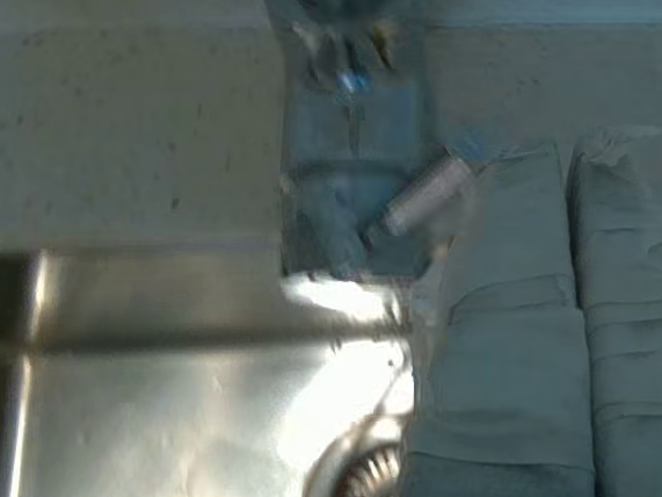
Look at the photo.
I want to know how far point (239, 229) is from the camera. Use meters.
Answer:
Somewhere near 0.308 meters.
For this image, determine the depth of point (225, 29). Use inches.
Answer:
It's roughly 12.9 inches from the lens.
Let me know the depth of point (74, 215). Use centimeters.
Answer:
Around 31.8 centimeters.
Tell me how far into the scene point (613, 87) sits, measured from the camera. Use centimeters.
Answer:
The depth is 30.2 centimeters.
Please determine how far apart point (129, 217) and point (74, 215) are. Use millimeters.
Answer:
About 21 millimeters, straight-line.
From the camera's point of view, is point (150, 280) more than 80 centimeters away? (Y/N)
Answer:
N.
